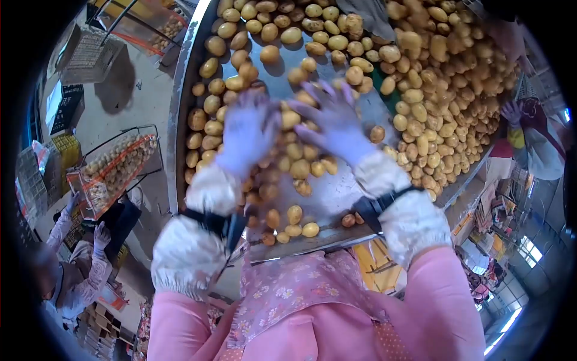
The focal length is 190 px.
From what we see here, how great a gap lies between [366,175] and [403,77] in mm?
287

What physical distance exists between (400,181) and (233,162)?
28.9 cm

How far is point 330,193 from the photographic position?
495 mm

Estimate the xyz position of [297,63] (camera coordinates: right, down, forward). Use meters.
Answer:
(0.001, -0.274, 0.326)

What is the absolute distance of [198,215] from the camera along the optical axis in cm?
25.2

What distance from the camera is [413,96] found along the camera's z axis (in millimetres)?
331

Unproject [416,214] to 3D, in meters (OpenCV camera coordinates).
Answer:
(0.196, 0.039, 0.255)

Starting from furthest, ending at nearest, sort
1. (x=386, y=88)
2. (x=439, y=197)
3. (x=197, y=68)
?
(x=439, y=197), (x=386, y=88), (x=197, y=68)

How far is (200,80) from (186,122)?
102mm

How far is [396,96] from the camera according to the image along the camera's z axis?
0.385m

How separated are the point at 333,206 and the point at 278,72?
0.378 m

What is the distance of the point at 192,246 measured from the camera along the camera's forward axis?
0.225 metres

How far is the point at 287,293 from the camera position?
8.94 inches

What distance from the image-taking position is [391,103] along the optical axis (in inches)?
15.71

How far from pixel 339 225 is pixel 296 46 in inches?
20.00

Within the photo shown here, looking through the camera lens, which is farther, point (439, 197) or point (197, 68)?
point (439, 197)

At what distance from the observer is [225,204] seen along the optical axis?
27.5cm

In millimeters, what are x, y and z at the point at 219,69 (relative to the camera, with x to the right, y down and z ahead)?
(-169, -264, 310)

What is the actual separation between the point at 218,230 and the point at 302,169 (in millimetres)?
227

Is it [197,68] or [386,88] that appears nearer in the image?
[197,68]

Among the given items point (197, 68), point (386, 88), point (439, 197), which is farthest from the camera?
point (439, 197)

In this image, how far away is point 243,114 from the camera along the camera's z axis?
29.4cm
